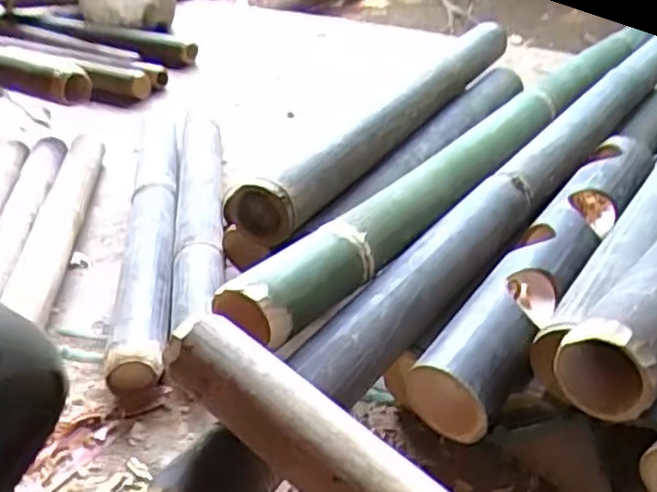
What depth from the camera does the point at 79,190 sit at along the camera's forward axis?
3.177ft

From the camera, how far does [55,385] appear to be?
40.9cm

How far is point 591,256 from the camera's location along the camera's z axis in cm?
66.3

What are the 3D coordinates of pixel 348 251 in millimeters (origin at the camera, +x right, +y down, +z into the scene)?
(18, 5, 617)

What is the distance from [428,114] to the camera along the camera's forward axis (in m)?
1.046

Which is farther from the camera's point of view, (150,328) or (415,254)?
(150,328)

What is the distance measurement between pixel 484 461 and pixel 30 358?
15.79 inches

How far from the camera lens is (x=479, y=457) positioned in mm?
623

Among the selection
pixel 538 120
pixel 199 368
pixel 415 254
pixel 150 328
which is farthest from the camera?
pixel 538 120

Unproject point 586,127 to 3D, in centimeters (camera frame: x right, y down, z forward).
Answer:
(33.6, -15.5, 90.8)

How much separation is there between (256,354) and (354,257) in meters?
0.174

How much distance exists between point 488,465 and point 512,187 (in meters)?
0.316

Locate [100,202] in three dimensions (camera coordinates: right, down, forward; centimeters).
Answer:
(-35.1, -6.8, 107.2)

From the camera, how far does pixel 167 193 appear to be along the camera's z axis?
959 mm

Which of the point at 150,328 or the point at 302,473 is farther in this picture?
the point at 150,328

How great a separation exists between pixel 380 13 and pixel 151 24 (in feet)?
3.181

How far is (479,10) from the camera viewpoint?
2499mm

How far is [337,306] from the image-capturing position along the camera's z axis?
1.971 feet

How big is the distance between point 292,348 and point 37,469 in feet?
0.902

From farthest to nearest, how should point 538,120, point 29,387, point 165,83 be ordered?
1. point 165,83
2. point 538,120
3. point 29,387

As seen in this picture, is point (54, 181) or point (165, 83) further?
point (165, 83)

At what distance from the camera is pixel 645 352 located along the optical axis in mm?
425
